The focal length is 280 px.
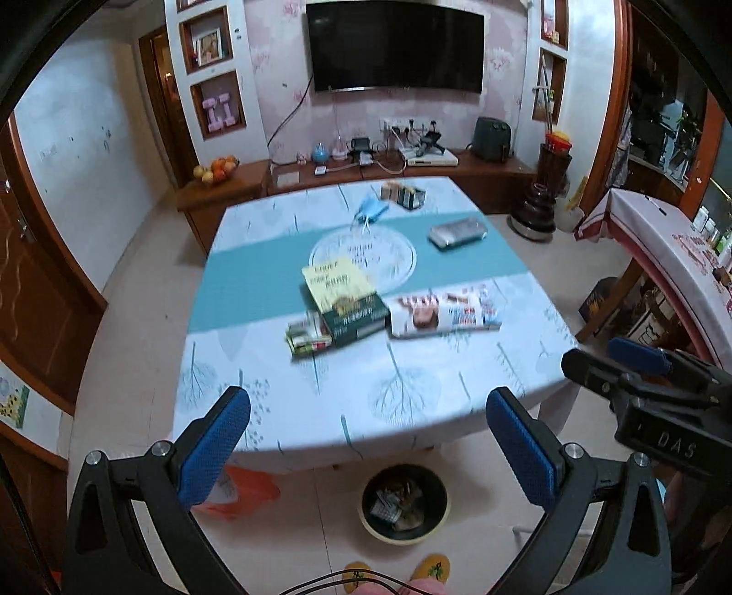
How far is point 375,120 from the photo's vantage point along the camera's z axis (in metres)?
1.487

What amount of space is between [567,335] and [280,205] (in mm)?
709

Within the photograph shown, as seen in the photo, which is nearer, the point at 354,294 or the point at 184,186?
the point at 354,294

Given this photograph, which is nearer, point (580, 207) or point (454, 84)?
point (454, 84)

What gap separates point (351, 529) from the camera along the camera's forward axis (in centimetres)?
70.9

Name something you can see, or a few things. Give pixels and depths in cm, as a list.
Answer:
- orange bag (250,490): 64.3 cm
- table (320,412): 34.0 cm
- blue face mask (372,211): 59.6 cm
- magazine (444,316): 39.7 cm
- silvery packet (458,234): 52.6 cm
- trash bin (405,504): 68.7 cm

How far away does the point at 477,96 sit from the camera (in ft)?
4.560

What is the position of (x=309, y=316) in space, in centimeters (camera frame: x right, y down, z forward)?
(-8.9, 1.0, 43.8)

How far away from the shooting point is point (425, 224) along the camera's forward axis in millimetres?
586

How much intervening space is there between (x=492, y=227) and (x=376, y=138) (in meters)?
1.388

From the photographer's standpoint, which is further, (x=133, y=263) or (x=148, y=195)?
(x=148, y=195)

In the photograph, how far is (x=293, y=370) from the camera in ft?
1.248

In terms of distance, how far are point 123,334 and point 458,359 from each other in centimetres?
183.7

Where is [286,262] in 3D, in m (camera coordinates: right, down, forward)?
(-0.153, -0.091, 0.523)

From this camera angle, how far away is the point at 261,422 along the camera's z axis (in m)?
0.331

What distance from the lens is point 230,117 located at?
4.012ft

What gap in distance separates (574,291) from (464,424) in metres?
1.459

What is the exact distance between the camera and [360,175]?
55.09 inches
